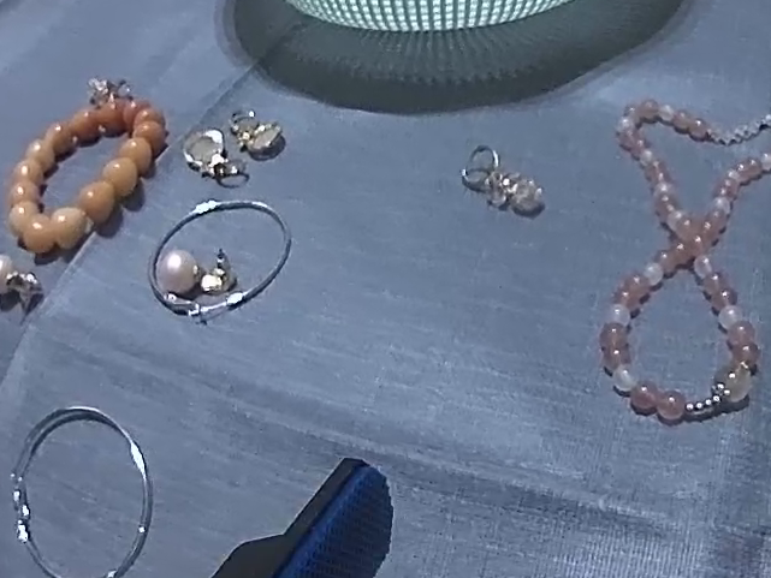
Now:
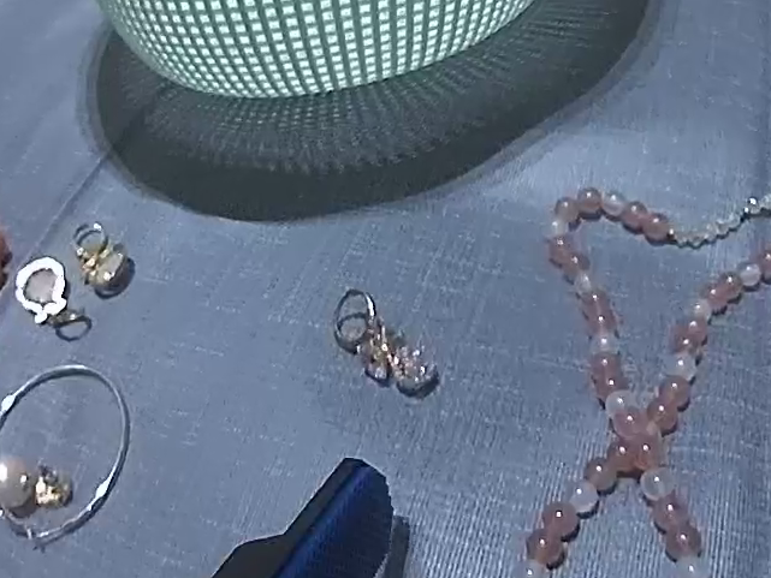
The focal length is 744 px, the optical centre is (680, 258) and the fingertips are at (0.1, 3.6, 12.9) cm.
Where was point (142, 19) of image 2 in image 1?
out of view
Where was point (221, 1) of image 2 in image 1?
out of view
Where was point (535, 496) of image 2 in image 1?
[618, 274]
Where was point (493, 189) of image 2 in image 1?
[576, 101]
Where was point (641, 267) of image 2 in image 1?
[688, 154]
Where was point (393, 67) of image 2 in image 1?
[491, 17]
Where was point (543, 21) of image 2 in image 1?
out of view
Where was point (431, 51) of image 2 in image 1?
[519, 6]
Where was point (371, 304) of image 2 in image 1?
[496, 156]
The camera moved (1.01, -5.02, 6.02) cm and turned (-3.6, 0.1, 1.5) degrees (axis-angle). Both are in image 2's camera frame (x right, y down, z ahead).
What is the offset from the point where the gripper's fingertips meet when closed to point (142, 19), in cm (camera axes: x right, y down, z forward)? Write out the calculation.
Same point in image 1: out of view, so can't triangulate
Depth: about 15.0 cm
Right of the camera: about -14.2 cm
Down from the camera: about -6.3 cm
Offset = (right, down, depth) - fingertips = (-14.2, -6.3, 15.0) - (0.1, 3.6, 12.9) = (-14.3, -9.9, 2.1) cm
Between the fingers? no
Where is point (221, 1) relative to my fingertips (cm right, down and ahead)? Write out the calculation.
Same point in image 1: out of view, so can't triangulate
Depth: about 14.5 cm
Right of the camera: about -11.0 cm
Down from the camera: about -6.1 cm
Offset = (right, down, depth) - fingertips = (-11.0, -6.1, 14.5) - (0.1, 3.6, 12.9) = (-11.1, -9.7, 1.6) cm
Between the fingers? no
